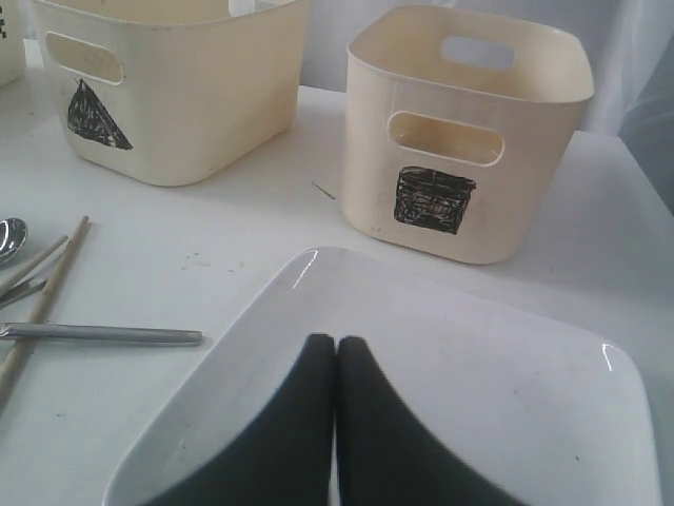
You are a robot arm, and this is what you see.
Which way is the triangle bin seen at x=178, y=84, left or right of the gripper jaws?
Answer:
left
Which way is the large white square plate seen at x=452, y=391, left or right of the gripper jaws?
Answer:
right
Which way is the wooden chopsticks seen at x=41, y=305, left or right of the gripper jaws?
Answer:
left
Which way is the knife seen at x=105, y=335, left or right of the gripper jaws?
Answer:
left
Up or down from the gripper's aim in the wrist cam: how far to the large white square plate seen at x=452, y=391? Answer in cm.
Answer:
down by 13.0cm
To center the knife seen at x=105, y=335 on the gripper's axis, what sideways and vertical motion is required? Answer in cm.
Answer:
left by 13.9cm and down by 10.1cm
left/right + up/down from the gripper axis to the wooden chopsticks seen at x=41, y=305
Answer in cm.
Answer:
left by 18.9cm and down by 9.2cm
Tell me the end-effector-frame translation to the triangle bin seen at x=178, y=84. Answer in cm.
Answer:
left by 12.1cm, up by 3.6cm and forward by 33.0cm
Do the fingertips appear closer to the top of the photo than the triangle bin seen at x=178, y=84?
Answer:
no
